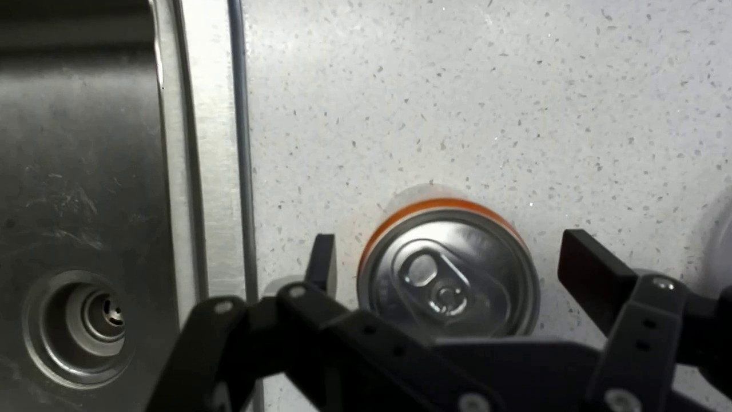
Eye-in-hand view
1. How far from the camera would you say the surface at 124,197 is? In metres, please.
It's 0.355 metres away.
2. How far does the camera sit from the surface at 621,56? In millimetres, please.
Roughly 220 millimetres.
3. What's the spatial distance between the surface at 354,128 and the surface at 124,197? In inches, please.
My estimate is 9.3 inches.
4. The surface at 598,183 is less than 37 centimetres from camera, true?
yes
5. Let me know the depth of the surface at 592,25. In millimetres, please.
Its depth is about 220 millimetres.
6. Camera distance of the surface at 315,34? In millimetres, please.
Close to 232 millimetres.
